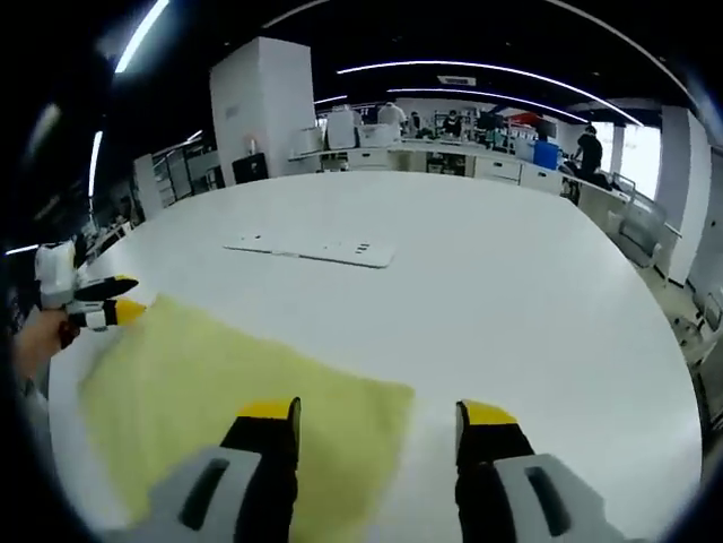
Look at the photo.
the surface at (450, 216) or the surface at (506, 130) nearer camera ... surface at (450, 216)
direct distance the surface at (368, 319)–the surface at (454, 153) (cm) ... 203.3
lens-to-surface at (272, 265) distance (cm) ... 29.5
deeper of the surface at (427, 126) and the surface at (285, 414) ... surface at (427, 126)
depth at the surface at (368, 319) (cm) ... 20.6
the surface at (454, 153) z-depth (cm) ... 170.6
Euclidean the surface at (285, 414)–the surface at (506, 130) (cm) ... 576.4
